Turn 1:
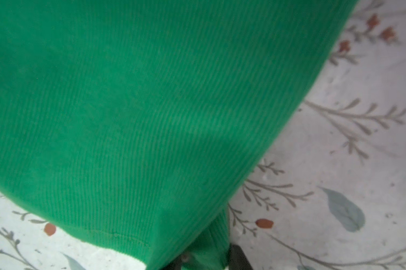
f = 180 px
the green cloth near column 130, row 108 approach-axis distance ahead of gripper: 1.1cm
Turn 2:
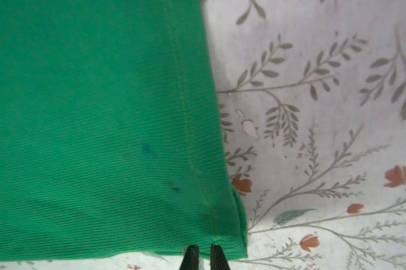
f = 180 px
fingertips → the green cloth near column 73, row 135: 8.8cm
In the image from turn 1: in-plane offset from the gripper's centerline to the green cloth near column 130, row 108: Left by 2.9cm, up by 7.0cm
